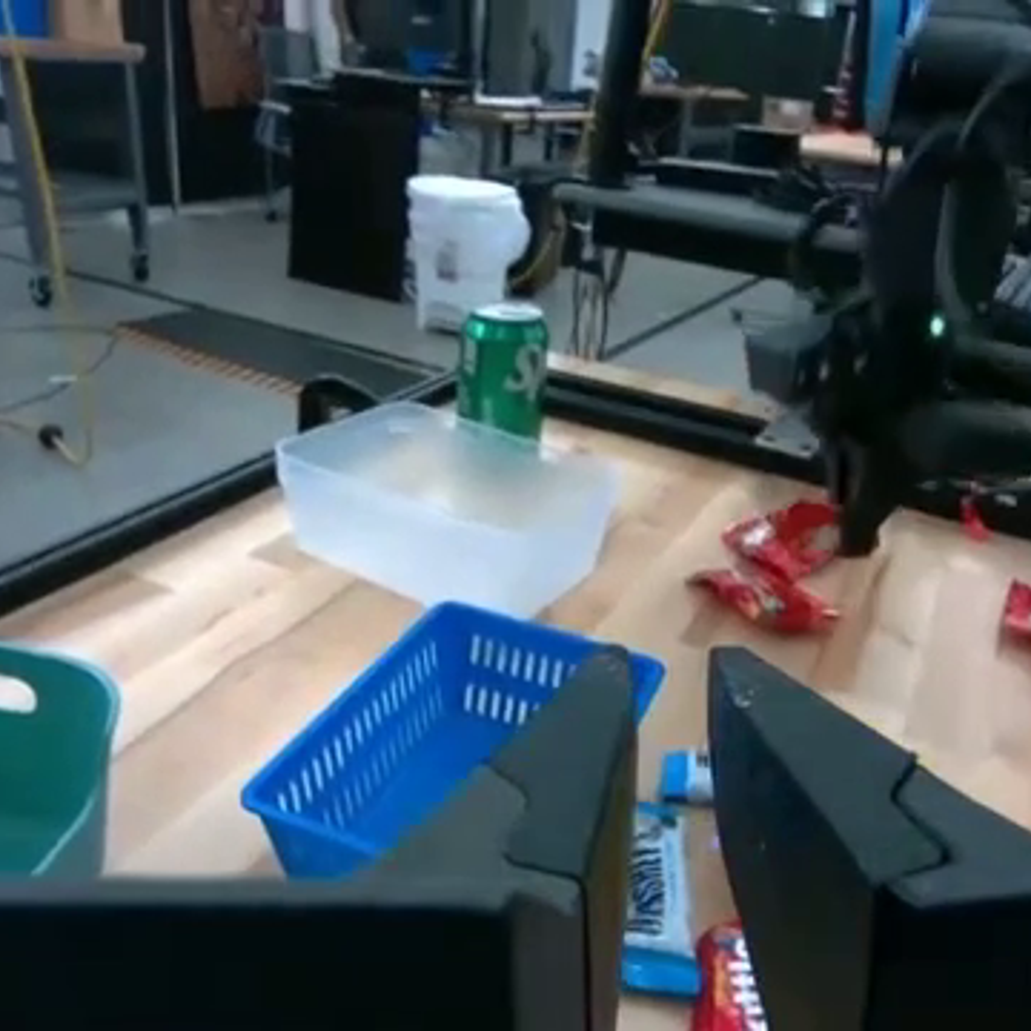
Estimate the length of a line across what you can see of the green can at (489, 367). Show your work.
Physical span ≈ 6.3 cm
Edges: (459, 365), (544, 373)
Span in the image = √((544 − 459)² + (373 − 365)²) = 85 px
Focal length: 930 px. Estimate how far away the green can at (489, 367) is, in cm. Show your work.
Distance from the camera = focal length × physical span ÷ span in the image = 930 × 6.3 ÷ 85 = 68.9 cm
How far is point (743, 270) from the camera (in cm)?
112.8
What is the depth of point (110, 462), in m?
2.66
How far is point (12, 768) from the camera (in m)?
0.35
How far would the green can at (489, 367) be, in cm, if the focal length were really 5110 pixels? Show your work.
Distance from the camera = focal length × physical span ÷ span in the image = 5110 × 6.3 ÷ 85 = 378.7 cm
